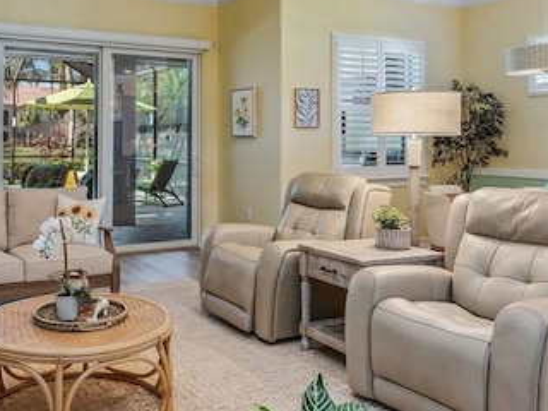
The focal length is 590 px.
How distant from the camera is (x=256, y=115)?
20.6 feet

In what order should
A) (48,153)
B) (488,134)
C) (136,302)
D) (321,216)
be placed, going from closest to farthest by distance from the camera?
(136,302) < (321,216) < (48,153) < (488,134)

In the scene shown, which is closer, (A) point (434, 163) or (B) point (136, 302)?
(B) point (136, 302)

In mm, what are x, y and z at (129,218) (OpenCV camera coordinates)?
(-1635, 144, 6519)

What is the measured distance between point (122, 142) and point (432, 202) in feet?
10.6

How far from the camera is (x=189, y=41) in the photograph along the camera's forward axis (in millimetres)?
6525

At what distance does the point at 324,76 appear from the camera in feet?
20.6

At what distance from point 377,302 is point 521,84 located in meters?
4.88

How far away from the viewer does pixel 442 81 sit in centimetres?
727

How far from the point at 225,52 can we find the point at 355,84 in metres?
1.52

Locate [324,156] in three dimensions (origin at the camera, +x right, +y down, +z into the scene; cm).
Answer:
(51, -53, 639)

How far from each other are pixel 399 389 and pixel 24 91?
465cm

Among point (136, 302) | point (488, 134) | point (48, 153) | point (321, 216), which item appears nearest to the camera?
point (136, 302)

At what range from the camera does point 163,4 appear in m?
6.41

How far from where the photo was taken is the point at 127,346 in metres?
2.31

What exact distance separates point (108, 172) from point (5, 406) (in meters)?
3.82

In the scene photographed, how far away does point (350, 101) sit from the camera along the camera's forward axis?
21.3 feet

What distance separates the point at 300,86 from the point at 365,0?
1311mm

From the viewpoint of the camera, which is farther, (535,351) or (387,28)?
(387,28)

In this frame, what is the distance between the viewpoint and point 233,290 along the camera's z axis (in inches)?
153

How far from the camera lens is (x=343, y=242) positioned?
3.69 metres

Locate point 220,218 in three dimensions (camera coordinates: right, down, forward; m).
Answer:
(-0.65, 0.14, 7.01)
